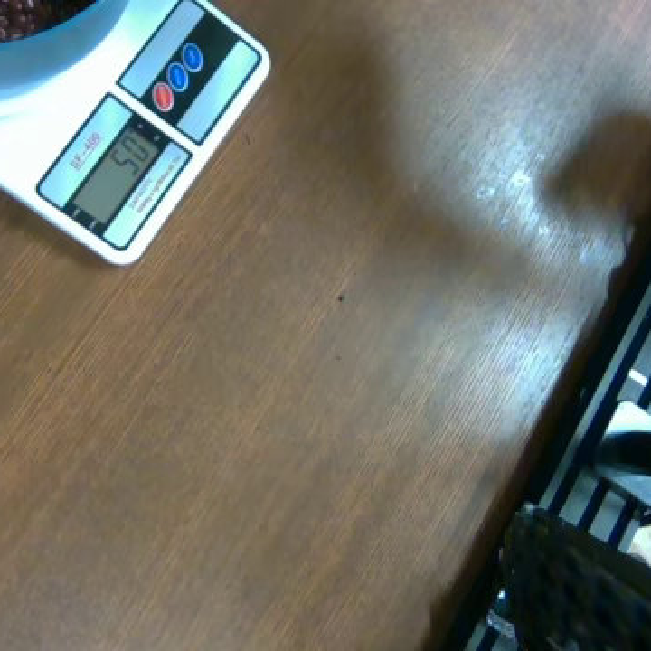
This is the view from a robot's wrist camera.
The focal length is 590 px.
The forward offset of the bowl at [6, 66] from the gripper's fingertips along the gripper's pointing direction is 20.1 cm.
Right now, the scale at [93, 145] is 26.2 cm from the gripper tips.
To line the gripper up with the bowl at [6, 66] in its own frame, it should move 10.0 cm to the left and 6.2 cm up.
